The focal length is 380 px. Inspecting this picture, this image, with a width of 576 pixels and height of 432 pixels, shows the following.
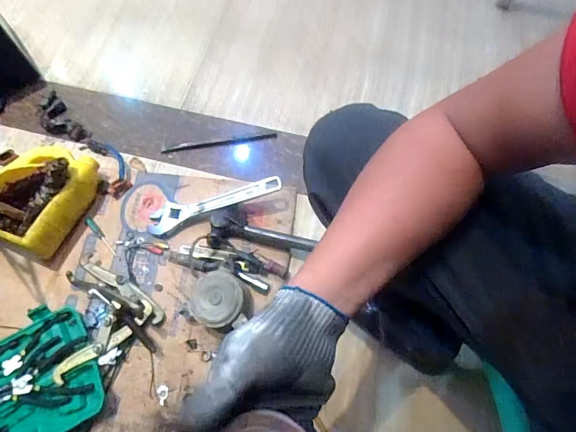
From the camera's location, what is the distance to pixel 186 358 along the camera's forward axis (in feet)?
2.329

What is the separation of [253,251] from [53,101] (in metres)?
0.620

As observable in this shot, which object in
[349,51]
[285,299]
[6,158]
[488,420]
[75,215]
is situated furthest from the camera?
[349,51]

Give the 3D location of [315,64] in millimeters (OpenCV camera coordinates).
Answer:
(79, -445, 1124)

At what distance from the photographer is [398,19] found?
46.06 inches

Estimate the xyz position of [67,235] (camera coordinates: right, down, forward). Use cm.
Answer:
(-44.4, 3.9, 75.4)

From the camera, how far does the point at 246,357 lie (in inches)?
10.64

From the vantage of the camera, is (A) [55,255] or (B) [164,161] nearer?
(A) [55,255]

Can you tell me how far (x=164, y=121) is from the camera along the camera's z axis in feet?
2.995

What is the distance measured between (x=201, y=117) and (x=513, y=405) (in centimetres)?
82.8

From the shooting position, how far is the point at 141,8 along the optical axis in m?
1.106

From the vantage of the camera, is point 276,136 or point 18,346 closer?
point 18,346

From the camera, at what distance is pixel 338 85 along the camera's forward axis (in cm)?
105.9

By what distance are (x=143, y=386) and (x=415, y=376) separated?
0.500 m

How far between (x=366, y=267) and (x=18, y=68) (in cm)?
99.8

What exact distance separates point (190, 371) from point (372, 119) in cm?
55.0

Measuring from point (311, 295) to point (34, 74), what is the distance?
0.989 metres

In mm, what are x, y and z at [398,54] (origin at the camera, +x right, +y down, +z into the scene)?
(328, -481, 1149)

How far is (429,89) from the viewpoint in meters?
1.222

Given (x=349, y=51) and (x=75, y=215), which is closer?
(x=75, y=215)

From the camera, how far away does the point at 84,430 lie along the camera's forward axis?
2.126 feet

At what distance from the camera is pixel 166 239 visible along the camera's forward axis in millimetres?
788

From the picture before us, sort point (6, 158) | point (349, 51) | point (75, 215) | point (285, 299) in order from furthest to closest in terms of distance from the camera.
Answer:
point (349, 51) → point (6, 158) → point (75, 215) → point (285, 299)
